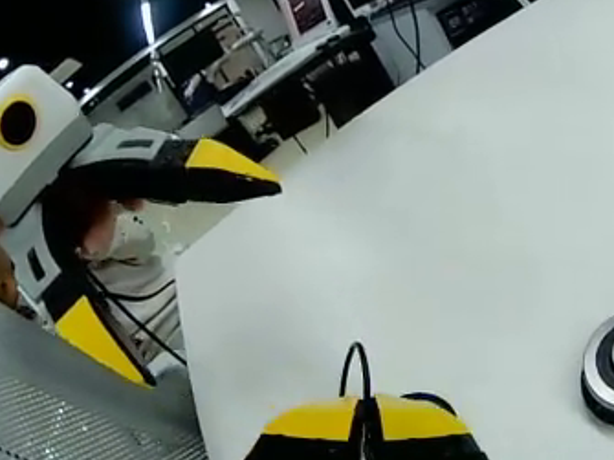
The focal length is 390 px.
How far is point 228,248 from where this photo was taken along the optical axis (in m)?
0.428

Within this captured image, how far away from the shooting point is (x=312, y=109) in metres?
3.024

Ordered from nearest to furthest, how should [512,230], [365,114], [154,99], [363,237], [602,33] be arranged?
[512,230] → [363,237] → [602,33] → [365,114] → [154,99]

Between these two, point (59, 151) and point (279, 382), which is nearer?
point (59, 151)

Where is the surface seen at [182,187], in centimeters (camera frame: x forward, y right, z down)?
(18.5, -6.2, -2.0)

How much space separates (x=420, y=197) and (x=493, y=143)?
0.079 metres

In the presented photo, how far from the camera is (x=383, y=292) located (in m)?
0.231

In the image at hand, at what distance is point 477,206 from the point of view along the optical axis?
0.241m

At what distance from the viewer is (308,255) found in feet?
1.038

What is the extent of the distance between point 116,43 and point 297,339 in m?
5.094

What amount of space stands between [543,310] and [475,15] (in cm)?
216.2

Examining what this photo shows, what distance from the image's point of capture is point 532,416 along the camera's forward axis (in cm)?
11.9

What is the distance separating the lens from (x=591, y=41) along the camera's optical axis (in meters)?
0.332

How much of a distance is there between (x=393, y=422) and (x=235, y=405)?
16.6 centimetres

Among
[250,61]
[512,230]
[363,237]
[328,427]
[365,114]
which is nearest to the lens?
[328,427]

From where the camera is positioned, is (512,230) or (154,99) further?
(154,99)

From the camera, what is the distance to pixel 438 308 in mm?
194

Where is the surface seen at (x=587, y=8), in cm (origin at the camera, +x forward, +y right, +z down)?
(42.5, 43.9, -35.7)

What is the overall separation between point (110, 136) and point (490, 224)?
0.235 m

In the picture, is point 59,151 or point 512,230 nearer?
point 59,151

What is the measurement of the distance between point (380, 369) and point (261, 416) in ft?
0.251

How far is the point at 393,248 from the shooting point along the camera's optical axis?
25.9cm

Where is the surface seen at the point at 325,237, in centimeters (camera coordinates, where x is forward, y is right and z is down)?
(32.5, 1.5, 0.6)
